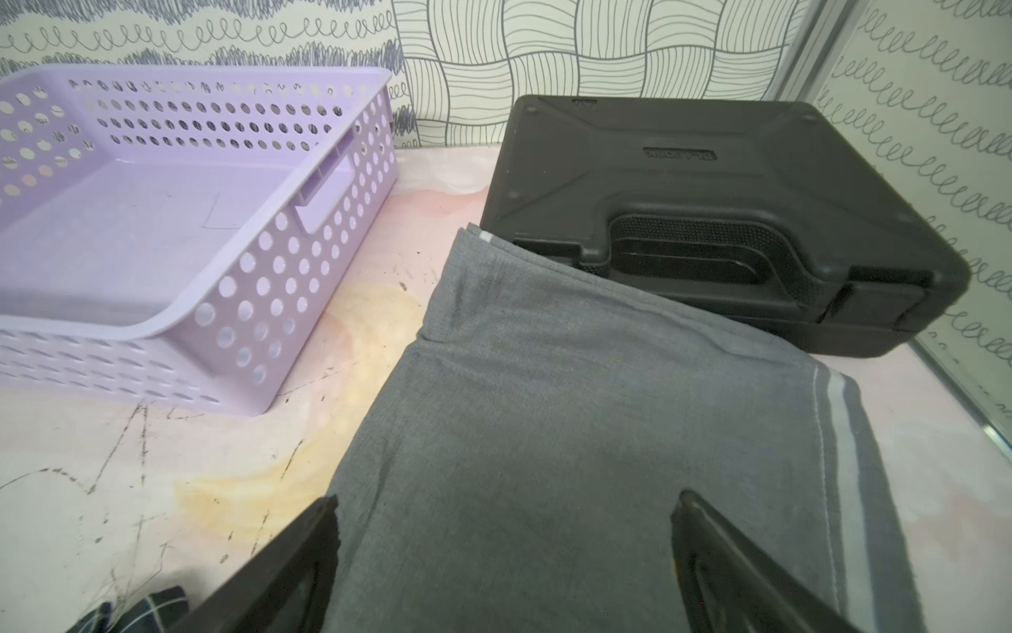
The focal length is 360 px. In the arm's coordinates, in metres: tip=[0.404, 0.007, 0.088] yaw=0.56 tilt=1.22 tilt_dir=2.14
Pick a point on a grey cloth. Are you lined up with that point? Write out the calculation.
Grey cloth: pixel (574, 396)
Going straight down, the gripper lands at: (505, 566)
Gap right in the image ≈ 0.037 m
Gap up in the image ≈ 0.072 m
Image right, in the arm's axes = (cos(yaw), sin(yaw)) = (cos(0.56), sin(0.56)) = (0.847, 0.531)
Image up, in the arm's axes = (-sin(yaw), cos(yaw)) = (-0.531, 0.847)
Move = gap right × image right + gap up × image up = 0.037 × (0.847, 0.531) + 0.072 × (-0.531, 0.847) = (-0.007, 0.081) m
New position = tip + move = (0.404, 0.007) + (-0.007, 0.081) = (0.397, 0.088) m
Length of the move = √((-0.007)² + 0.081²) = 0.081 m
Lined up (within 0.02 m)? 0.081 ≥ 0.02, so no
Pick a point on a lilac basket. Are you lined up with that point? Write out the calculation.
Lilac basket: pixel (195, 188)
Going straight down, the gripper lands at: (505, 566)
Gap right in the image ≈ -0.293 m
Gap up in the image ≈ 0.277 m
Image right, in the arm's axes = (cos(yaw), sin(yaw)) = (cos(0.56), sin(0.56)) = (0.847, 0.531)
Image up, in the arm's axes = (-sin(yaw), cos(yaw)) = (-0.531, 0.847)
Move = gap right × image right + gap up × image up = -0.293 × (0.847, 0.531) + 0.277 × (-0.531, 0.847) = (-0.395, 0.079) m
New position = tip + move = (0.404, 0.007) + (-0.395, 0.079) = (0.009, 0.086) m
Length of the move = √((-0.395)² + 0.079²) = 0.403 m
Lined up (within 0.02 m)? 0.403 ≥ 0.02, so no
